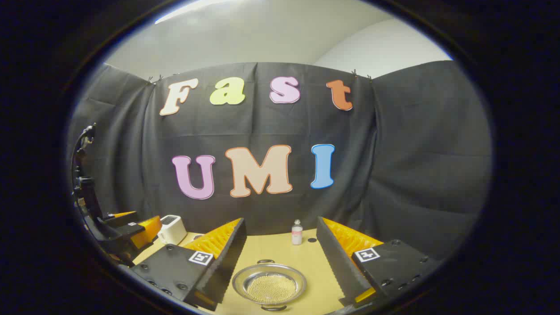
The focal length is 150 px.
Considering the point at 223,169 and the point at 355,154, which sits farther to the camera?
the point at 355,154

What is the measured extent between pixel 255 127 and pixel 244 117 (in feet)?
0.329

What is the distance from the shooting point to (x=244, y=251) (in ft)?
2.007

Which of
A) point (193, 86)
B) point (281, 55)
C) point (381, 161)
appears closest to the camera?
point (193, 86)

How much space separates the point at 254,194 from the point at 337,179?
57.9cm

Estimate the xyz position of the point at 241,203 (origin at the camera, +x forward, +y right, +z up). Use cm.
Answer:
(79.6, -23.0, -31.1)

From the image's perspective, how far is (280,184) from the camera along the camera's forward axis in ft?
2.797

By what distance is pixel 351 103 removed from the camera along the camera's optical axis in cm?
99.9

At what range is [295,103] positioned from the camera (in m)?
0.901

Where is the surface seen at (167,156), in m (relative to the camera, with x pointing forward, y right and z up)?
(0.647, -0.659, 0.013)

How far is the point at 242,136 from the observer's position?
819mm

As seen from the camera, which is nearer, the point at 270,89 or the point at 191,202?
the point at 191,202

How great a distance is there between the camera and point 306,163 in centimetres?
89.7

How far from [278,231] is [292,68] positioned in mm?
1357

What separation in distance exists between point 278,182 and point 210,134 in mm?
514

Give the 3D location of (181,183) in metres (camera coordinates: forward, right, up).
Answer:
(0.673, -0.569, -0.164)

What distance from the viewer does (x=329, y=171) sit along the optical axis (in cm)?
92.7

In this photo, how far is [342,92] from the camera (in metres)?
0.978

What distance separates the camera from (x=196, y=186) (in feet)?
2.329

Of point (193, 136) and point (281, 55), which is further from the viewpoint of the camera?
point (281, 55)

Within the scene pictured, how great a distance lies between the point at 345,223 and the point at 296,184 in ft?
1.885

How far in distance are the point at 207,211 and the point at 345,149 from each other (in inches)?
41.16

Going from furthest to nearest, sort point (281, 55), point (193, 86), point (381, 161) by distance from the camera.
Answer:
point (281, 55) > point (381, 161) > point (193, 86)
